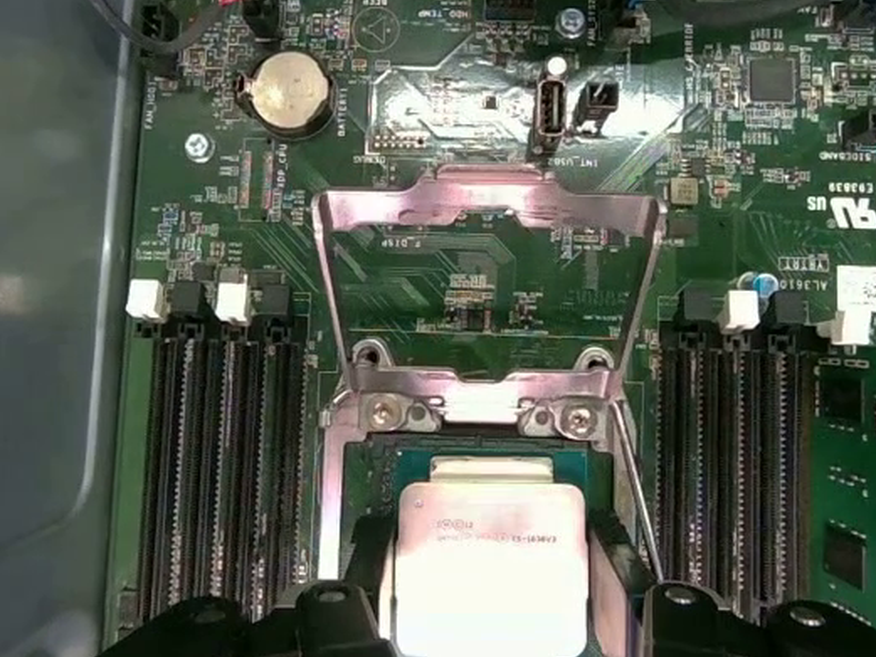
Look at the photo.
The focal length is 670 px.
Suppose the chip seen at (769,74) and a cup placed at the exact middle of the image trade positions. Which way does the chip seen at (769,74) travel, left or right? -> left
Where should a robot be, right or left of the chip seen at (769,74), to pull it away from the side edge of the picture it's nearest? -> left
